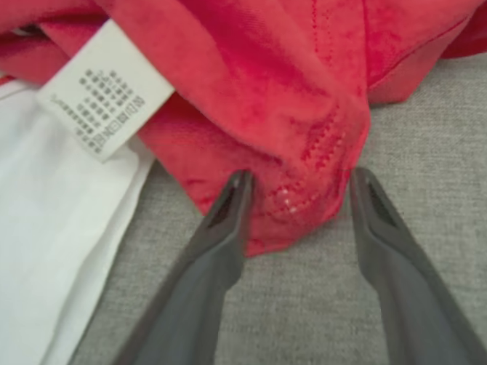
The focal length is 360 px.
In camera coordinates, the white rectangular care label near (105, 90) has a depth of 10 centimetres.
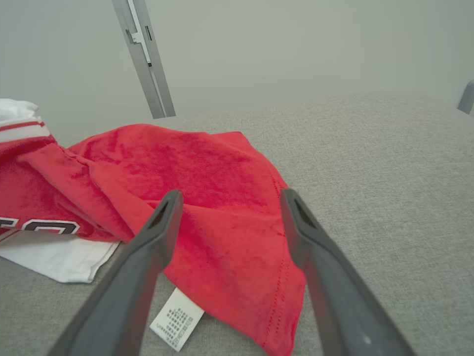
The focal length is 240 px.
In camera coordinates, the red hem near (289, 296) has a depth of 15 centimetres.
